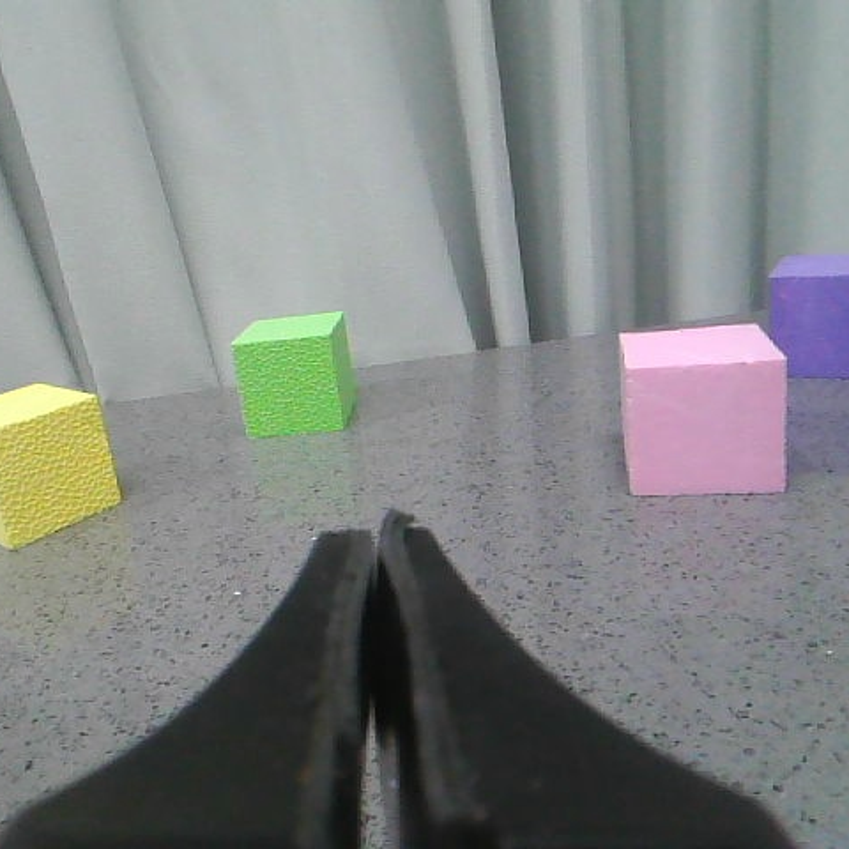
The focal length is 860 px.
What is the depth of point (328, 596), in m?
0.096
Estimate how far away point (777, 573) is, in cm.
31.0
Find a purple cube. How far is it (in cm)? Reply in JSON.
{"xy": [828, 299], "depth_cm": 48.4}
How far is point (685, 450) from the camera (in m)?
0.372
